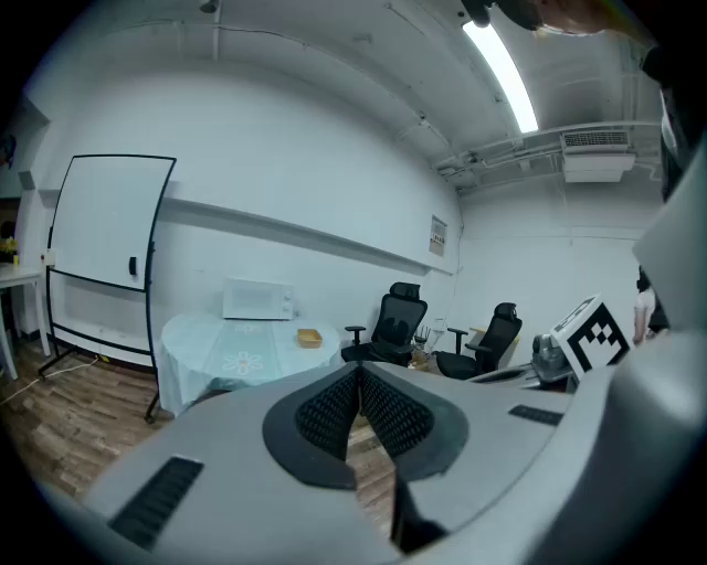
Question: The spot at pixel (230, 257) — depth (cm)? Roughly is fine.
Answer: The camera is 114 cm from the spot at pixel (230, 257).

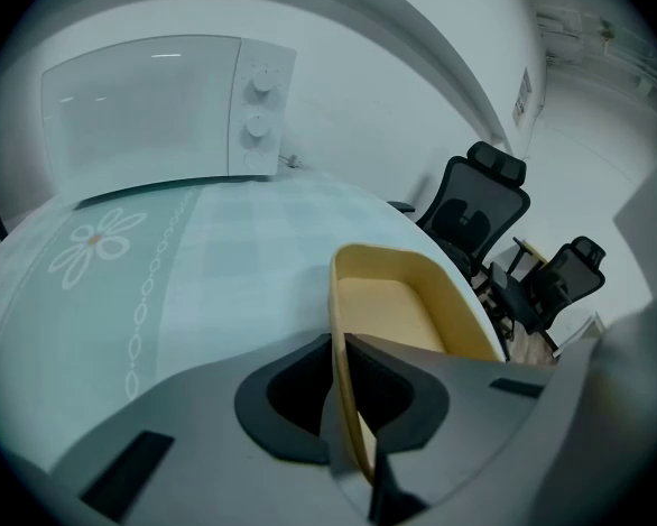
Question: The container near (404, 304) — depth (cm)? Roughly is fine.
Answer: The camera is 15 cm from the container near (404, 304).

